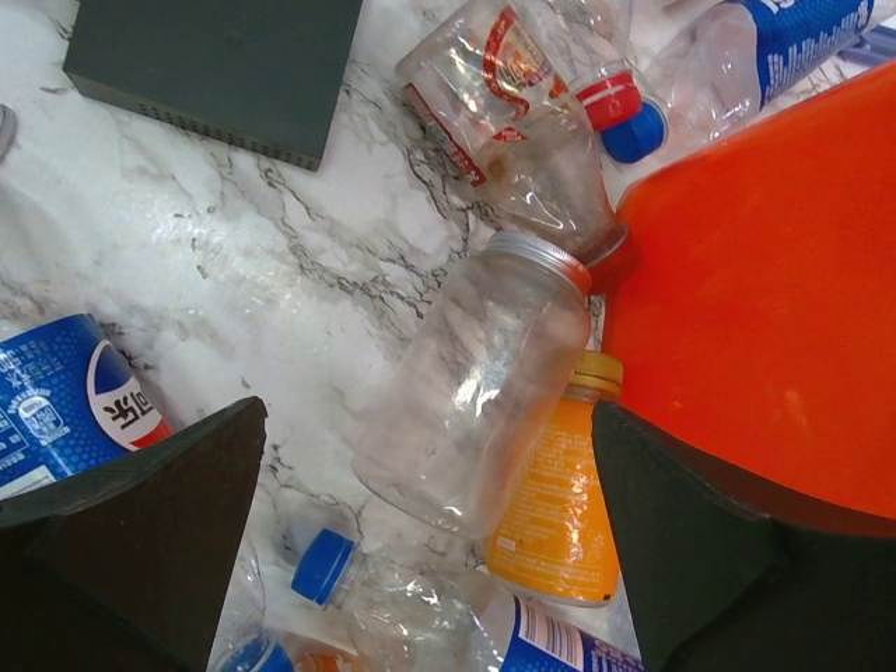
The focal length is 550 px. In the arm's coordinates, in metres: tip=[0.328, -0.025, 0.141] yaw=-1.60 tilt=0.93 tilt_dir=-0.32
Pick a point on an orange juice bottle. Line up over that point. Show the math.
Orange juice bottle: pixel (552, 549)
Where the gripper would land: (346, 381)
Offset right in the picture: about 0.081 m
Offset up in the picture: about -0.074 m
Picture right, in the arm's axes = (cos(yaw), sin(yaw)) = (cos(-1.60), sin(-1.60)) = (-0.029, -1.000)
Picture up, in the arm's axes = (-sin(yaw), cos(yaw)) = (1.000, -0.029)
Move = offset right * picture right + offset up * picture up = 0.081 * (-0.029, -1.000) + (-0.074) * (1.000, -0.029) = (-0.076, -0.079) m
Goal = tip + move = (0.328, -0.025) + (-0.076, -0.079) = (0.252, -0.104) m
Distance to move = sqrt((-0.076)^2 + (-0.079)^2) = 0.110 m
Lined up already (within 0.02 m)? 0.110 >= 0.02, so no
